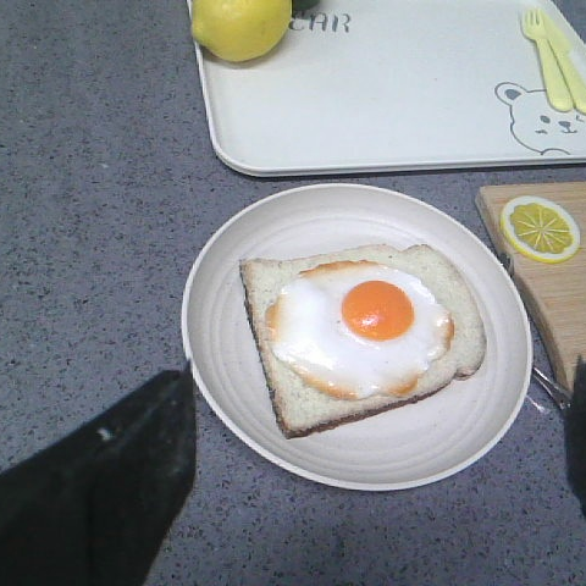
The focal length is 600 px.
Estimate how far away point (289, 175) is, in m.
0.42
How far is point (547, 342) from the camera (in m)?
0.38
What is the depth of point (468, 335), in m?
0.36
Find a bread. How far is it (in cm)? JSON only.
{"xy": [307, 409], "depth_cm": 30.7}
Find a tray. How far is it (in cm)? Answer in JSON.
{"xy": [387, 84], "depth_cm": 51.4}
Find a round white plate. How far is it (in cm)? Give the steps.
Location: (409, 446)
Edges: (198, 257), (515, 416)
Size in the image = sqrt((515 - 198)^2 + (416 - 257)^2) = 355 px
True size ≈ 19.4 cm
Distance = focal length * true size / size in the image = 600 * 19.4 / 355 = 32.8 cm
